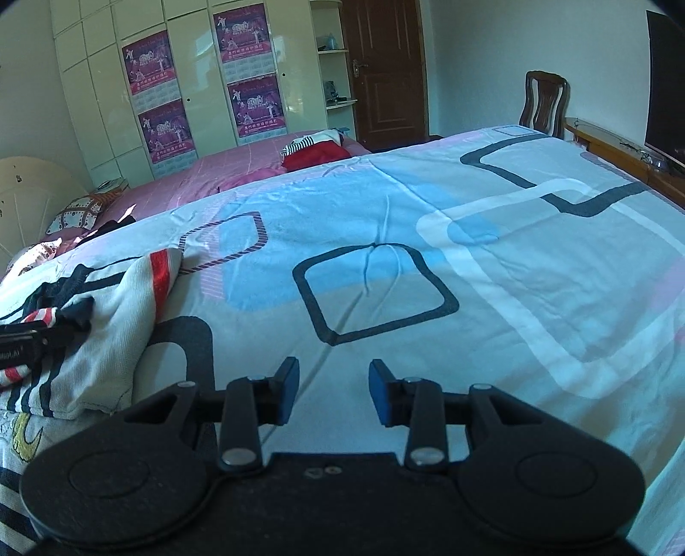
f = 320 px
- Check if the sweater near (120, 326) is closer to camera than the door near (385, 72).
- yes
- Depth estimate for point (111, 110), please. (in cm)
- approximately 172.5 centimetres
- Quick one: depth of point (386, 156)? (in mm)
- approximately 469 millimetres
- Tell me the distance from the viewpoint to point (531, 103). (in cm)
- approximately 160.1 centimetres
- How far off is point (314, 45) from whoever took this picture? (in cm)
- approximately 190.8 centimetres
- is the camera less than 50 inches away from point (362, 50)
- no
